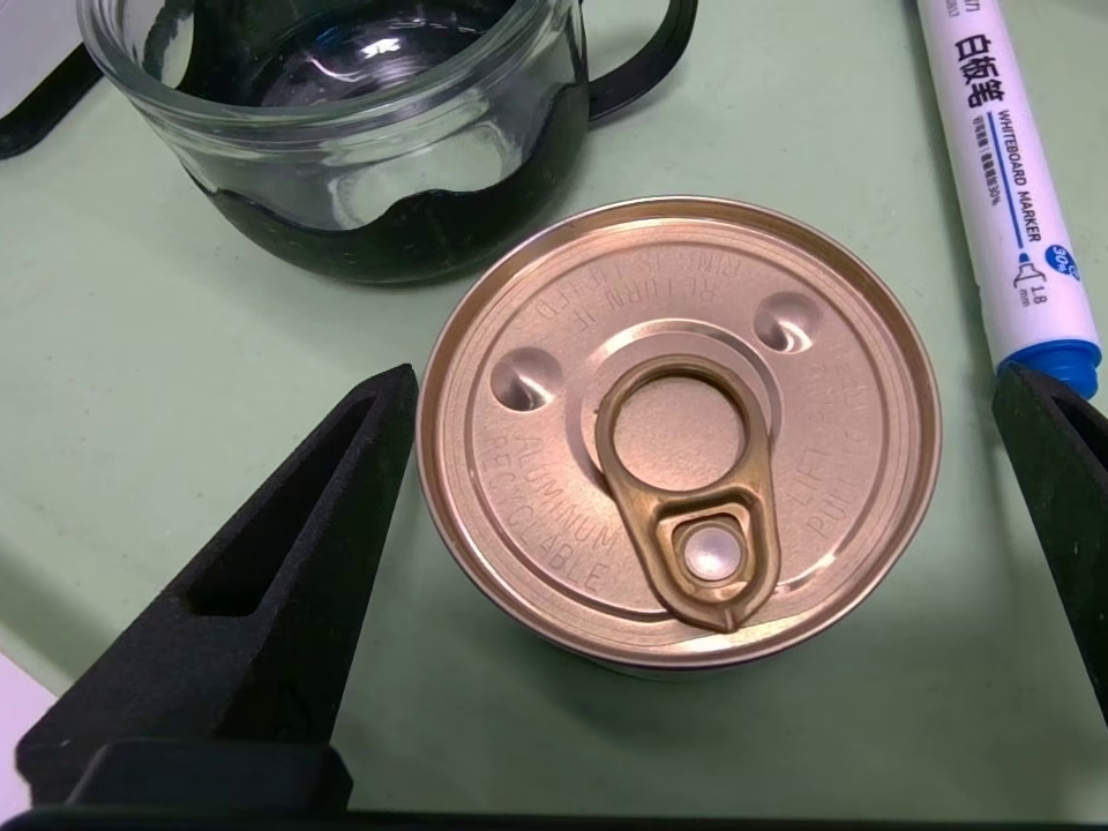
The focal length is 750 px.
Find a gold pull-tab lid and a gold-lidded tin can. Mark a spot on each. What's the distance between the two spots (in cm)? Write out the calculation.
Gold pull-tab lid: pixel (703, 532), depth ~ 8.9 cm
Gold-lidded tin can: pixel (682, 411), depth ~ 9.8 cm
Gap across the image ~ 1.5 cm
Depth gap = 9.8 - 8.9 = 0.9 cm
Total distance = sqrt(gap across the image**2 + depth gap**2) = sqrt(1.5**2 + 0.9**2) = 1.7 cm
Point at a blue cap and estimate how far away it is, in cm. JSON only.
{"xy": [1067, 359], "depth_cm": 12.0}
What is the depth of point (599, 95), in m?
0.15
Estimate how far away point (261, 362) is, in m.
0.14
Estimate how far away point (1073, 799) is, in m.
0.11
